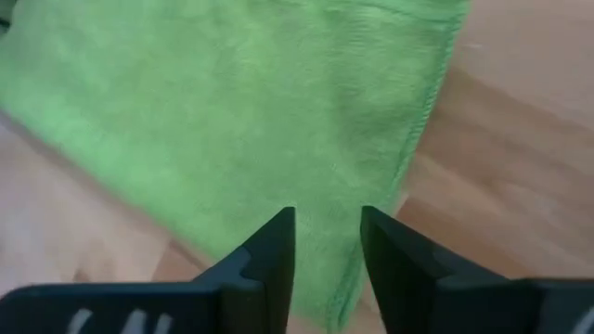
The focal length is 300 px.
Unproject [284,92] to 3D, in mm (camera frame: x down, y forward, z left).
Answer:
(-38, 150, 9)

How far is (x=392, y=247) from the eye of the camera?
76 mm

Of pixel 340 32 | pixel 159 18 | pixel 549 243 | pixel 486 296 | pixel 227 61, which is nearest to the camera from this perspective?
pixel 486 296

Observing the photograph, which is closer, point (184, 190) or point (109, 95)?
point (184, 190)

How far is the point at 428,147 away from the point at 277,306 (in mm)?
89

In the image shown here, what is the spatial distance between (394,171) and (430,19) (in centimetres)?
6.5

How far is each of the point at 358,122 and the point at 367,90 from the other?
0.014m

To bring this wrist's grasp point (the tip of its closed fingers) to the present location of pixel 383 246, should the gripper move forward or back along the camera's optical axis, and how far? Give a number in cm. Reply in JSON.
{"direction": "back", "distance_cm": 2.8}

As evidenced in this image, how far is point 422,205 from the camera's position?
0.124m

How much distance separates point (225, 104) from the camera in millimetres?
165

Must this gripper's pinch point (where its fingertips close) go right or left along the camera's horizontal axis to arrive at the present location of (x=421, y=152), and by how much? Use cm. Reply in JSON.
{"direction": "right", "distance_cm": 4.0}

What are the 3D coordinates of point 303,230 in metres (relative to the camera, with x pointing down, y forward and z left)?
(0.029, 0.142, -0.001)

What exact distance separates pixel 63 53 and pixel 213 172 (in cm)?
16.6

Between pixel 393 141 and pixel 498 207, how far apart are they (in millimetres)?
47

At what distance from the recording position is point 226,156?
0.163 m

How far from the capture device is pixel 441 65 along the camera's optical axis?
121 millimetres

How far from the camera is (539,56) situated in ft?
0.360

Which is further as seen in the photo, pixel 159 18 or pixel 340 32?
pixel 159 18

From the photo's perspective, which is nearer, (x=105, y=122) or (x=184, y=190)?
(x=184, y=190)

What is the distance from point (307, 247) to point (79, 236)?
0.611 feet

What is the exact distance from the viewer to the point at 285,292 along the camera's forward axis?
0.265ft

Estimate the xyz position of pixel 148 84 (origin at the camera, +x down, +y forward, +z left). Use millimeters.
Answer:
(-53, 188, 96)

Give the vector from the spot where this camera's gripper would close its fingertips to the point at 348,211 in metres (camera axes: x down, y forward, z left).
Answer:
(0.001, 0.025, -0.010)

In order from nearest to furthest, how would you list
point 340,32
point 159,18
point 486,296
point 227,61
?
1. point 486,296
2. point 340,32
3. point 227,61
4. point 159,18

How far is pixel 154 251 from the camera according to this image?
0.187m

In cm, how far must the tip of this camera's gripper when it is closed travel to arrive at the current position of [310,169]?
3.9

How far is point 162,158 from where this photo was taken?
18.1 centimetres
